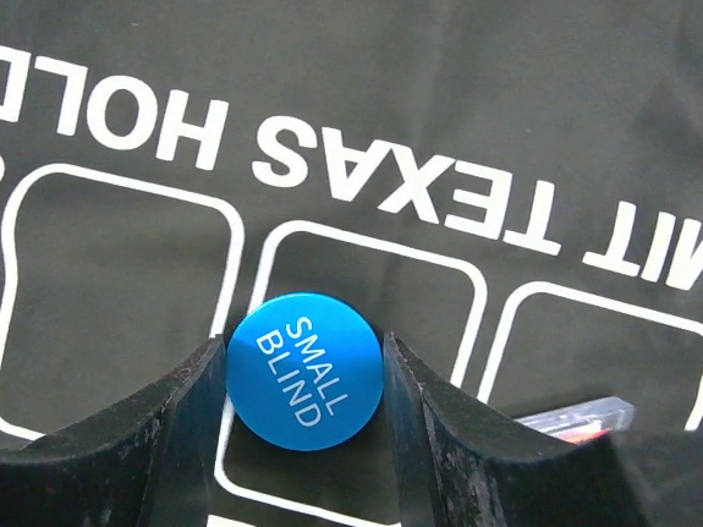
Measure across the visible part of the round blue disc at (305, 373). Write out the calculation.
Physical size ~ 4.9 cm
Edge pixels: (305, 292), (305, 450)
Size in the image = 450 - 292 = 158 px
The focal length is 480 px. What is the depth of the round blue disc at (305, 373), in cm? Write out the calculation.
Distance = focal length * physical size / size in the image = 480 * 4.9 / 158 = 14.9 cm
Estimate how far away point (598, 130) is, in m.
0.15
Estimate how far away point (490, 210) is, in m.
0.15
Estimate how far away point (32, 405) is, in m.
0.16
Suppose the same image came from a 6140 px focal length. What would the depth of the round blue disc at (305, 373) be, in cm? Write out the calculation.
Distance = focal length * physical size / size in the image = 6140 * 4.9 / 158 = 190.4 cm
